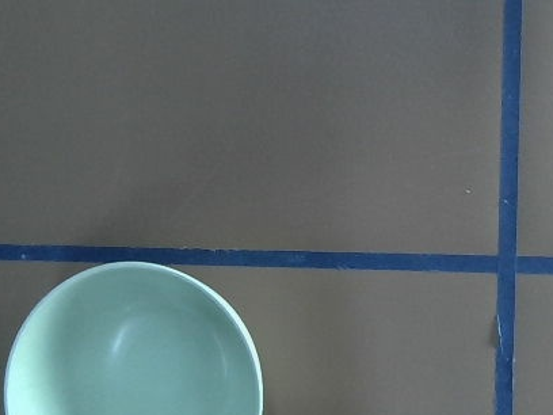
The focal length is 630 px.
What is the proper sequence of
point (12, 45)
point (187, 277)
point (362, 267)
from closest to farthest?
1. point (187, 277)
2. point (362, 267)
3. point (12, 45)

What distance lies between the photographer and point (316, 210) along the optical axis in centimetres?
36.7

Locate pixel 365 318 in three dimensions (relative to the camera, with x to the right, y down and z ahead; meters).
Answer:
(0.052, 0.065, 0.362)

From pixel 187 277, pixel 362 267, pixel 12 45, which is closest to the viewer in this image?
pixel 187 277

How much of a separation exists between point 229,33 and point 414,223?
156 mm

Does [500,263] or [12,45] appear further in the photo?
[12,45]

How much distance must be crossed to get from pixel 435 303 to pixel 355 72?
0.142 meters

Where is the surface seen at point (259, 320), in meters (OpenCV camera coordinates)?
(-0.010, 0.067, 0.375)

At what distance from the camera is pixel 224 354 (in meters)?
0.367

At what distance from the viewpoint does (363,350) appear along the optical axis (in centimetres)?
36.2

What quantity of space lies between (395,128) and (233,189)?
0.102m

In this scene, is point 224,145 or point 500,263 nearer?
point 500,263

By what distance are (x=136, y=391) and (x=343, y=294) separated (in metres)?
0.135

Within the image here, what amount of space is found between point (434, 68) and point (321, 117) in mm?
71

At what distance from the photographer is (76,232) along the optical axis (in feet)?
1.293

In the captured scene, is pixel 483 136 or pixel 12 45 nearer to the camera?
pixel 483 136

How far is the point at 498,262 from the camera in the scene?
34.8 centimetres

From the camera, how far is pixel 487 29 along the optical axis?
0.350 meters

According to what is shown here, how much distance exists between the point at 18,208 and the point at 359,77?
222 millimetres

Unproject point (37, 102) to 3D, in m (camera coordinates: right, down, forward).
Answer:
(-0.145, -0.064, 0.398)

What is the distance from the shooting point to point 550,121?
344 millimetres

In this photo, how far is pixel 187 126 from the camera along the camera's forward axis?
0.381 m

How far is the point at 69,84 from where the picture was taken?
0.394 m
